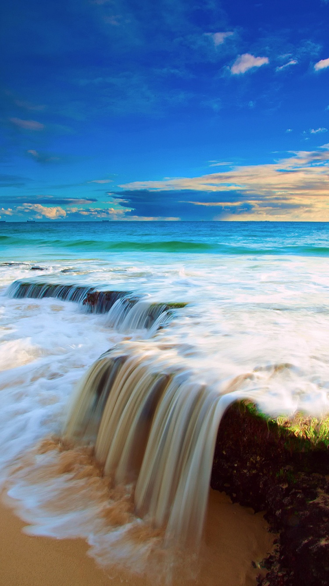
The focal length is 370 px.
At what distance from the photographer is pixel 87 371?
12.3 ft

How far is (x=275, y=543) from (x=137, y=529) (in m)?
0.86

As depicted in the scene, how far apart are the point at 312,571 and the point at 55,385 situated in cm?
337

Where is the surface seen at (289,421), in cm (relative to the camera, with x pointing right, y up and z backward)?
(82, -84, -241)

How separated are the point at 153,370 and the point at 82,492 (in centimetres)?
107

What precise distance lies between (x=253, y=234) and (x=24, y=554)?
45800 mm

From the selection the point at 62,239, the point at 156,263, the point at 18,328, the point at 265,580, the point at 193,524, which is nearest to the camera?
the point at 265,580

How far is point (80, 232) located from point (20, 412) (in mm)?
53012

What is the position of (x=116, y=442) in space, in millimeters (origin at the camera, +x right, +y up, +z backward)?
(-396, -1231, -3037)

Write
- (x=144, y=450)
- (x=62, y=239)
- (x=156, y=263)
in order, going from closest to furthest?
(x=144, y=450)
(x=156, y=263)
(x=62, y=239)

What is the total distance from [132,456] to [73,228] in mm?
68951

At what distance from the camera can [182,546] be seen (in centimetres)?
225

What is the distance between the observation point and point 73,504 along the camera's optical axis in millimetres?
2658

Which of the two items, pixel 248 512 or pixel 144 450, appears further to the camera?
pixel 144 450

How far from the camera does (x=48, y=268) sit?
46.0 ft

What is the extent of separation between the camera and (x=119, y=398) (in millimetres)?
3252

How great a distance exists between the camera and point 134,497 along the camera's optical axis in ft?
8.79

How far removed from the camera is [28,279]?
1012 cm

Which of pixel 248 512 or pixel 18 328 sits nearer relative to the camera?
pixel 248 512

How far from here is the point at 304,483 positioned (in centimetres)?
219

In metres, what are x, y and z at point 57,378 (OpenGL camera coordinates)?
(-1.37, -1.09, -4.71)

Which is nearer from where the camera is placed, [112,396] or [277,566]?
[277,566]

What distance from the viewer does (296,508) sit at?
6.92 ft
